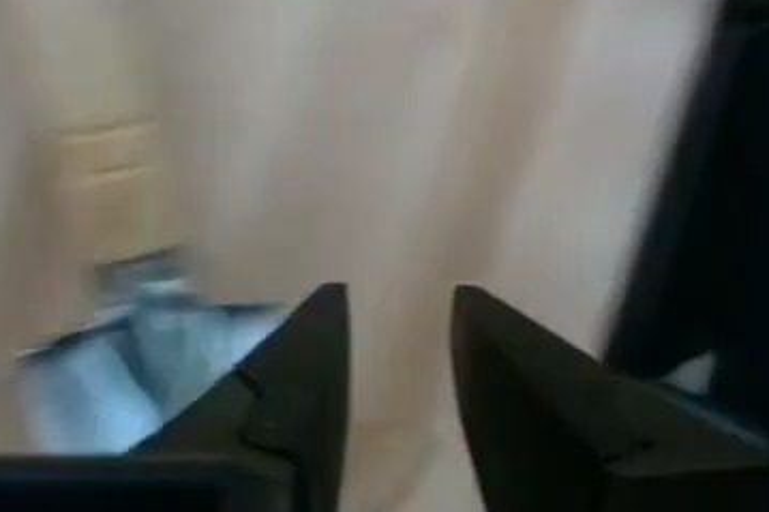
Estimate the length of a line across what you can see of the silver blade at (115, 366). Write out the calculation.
Physical size ≈ 4.2 cm
Opposite edges: (37, 441), (193, 294)
Apparent size = √((193 − 37)² + (441 − 294)²) = 214 px
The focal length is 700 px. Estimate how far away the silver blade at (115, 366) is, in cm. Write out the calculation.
Distance from the camera = focal length × physical size ÷ apparent size = 700 × 4.2 ÷ 214 = 13.7 cm
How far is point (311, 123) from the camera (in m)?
0.176
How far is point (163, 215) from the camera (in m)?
0.149
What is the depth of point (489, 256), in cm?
22.8
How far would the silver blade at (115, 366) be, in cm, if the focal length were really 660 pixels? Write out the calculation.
Distance from the camera = focal length × physical size ÷ apparent size = 660 × 4.2 ÷ 214 = 13.0 cm
